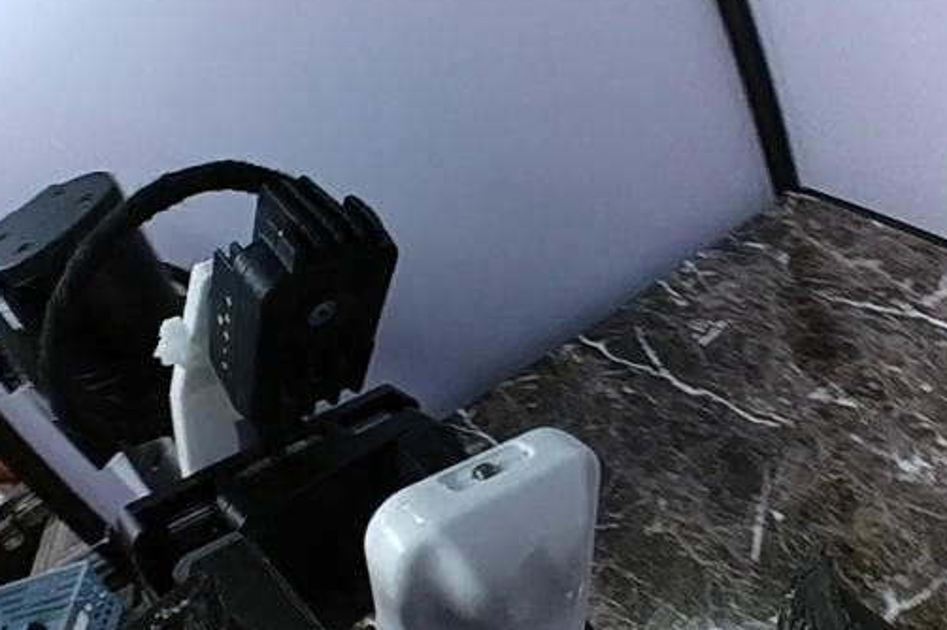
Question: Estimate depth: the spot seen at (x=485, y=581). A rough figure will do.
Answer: 10 cm

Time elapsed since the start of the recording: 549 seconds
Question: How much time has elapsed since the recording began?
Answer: A total of 549 seconds has elapsed since the recording began.

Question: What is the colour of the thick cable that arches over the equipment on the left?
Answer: The cable is black.

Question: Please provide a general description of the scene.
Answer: Black mechanical equipment with a looping cable occupies the left side of the view, and a glossy, rounded object stands near the bottom centre. Behind them, a dark surface with a marble-like pattern meets pale, smooth walls. A small part of a blue, basket-like object is visible in the lower left corner.

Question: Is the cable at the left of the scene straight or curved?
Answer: Curved into an arch.

